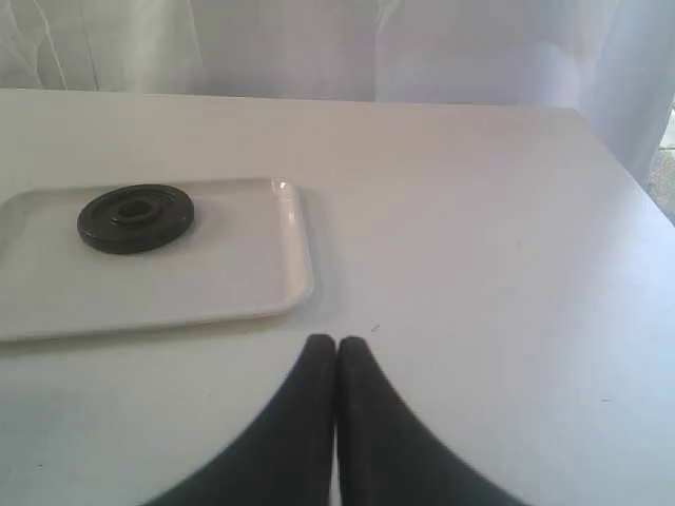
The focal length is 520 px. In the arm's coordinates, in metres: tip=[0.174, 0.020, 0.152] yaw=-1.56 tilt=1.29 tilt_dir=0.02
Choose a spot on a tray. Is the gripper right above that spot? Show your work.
Tray: at (253, 285)
Spot straight below the gripper: below the picture
Error right in the picture ≈ -0.066 m
Error up in the picture ≈ 0.217 m
Picture right, in the arm's axes = (cos(yaw), sin(yaw)) = (cos(-1.56), sin(-1.56)) = (0.011, -1.000)
Picture up, in the arm's axes = (-sin(yaw), cos(yaw)) = (1.000, 0.011)
Move = error right × picture right + error up × picture up = -0.066 × (0.011, -1.000) + 0.217 × (1.000, 0.011) = (0.216, 0.068) m
New position = tip + move = (0.174, 0.020) + (0.216, 0.068) = (0.390, 0.088) m
Length of the move = √(0.216² + 0.068²) = 0.226 m
Lined up (within 0.02 m)? 0.226 ≥ 0.02, so no
